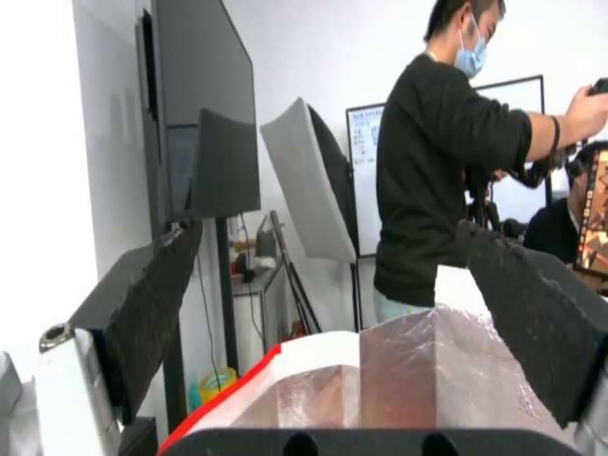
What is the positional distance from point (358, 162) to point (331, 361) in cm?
238.7

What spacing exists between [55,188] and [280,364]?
694 mm

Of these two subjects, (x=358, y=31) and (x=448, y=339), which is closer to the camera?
(x=448, y=339)

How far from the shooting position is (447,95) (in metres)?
0.918

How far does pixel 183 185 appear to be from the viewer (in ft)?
2.290

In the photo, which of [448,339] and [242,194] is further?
[242,194]

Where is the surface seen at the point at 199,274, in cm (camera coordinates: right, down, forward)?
(-38.7, 12.1, 113.1)

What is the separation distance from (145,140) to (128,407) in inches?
32.92

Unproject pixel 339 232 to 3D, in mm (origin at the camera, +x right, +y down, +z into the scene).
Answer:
(188, 7, 1702)

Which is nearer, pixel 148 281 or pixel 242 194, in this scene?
pixel 148 281

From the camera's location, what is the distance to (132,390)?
0.248 ft

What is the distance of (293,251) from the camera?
3.043 metres

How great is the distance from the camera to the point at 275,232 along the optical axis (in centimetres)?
268.6

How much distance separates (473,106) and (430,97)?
0.121 meters

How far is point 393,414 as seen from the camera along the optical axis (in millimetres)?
351

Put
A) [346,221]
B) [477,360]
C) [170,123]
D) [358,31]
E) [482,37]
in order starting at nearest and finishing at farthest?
[477,360] < [170,123] < [482,37] < [346,221] < [358,31]

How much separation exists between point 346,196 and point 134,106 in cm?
114.5

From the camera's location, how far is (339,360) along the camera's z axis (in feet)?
1.138

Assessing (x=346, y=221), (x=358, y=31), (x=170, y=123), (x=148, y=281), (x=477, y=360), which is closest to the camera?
(x=148, y=281)

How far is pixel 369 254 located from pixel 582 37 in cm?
220.0

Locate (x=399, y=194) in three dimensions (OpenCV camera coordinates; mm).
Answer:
(321, -93, 1042)

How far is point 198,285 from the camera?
43.78 inches

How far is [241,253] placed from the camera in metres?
2.082
